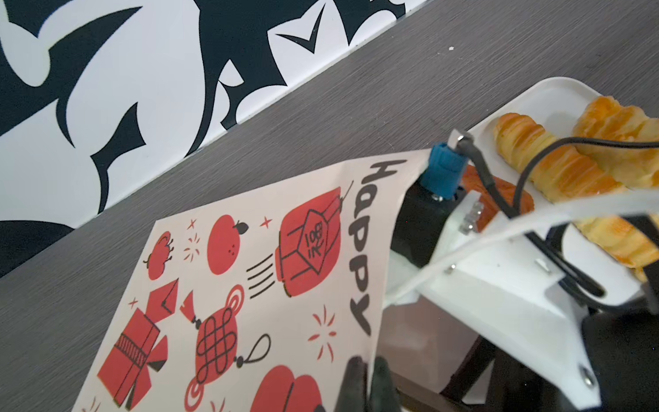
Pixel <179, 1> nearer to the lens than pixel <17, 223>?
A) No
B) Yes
B
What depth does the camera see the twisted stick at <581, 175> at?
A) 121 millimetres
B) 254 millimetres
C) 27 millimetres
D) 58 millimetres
B
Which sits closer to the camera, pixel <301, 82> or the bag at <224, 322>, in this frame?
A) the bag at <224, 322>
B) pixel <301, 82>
A
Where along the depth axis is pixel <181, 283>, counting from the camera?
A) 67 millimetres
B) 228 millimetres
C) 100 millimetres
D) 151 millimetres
B
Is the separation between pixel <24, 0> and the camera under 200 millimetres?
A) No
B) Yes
A
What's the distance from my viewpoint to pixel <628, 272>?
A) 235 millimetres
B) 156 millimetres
A
